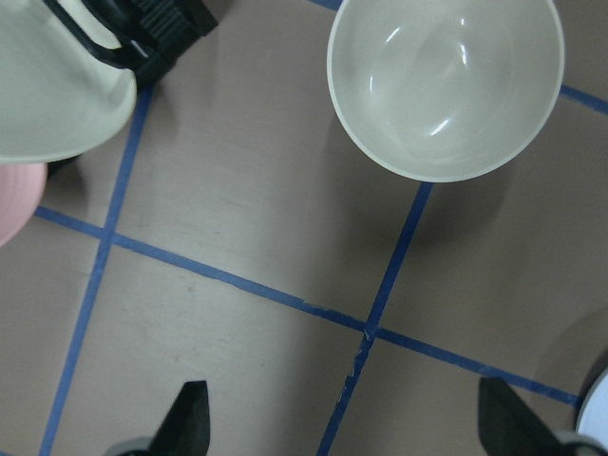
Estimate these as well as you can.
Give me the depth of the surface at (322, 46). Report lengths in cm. 34.8 centimeters
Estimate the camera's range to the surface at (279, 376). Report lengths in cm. 39.0 centimeters
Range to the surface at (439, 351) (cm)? 38.2 centimeters
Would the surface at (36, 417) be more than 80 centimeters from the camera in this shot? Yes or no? no
